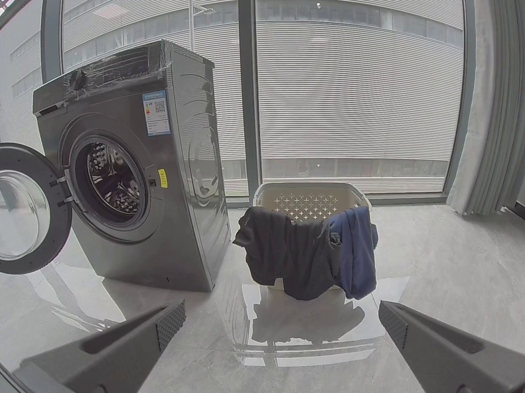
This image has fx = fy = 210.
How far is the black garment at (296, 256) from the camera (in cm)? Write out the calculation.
True size ≈ 31.1 cm
Edges: (234, 243), (339, 266)
Apparent size = √((339 − 234)² + (266 − 243)²) = 107 px
Distance from the camera = focal length × true size / apparent size = 210 × 31.1 / 107 = 61.0 cm
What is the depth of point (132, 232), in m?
0.629
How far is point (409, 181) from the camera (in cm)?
139.5
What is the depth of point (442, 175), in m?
1.372
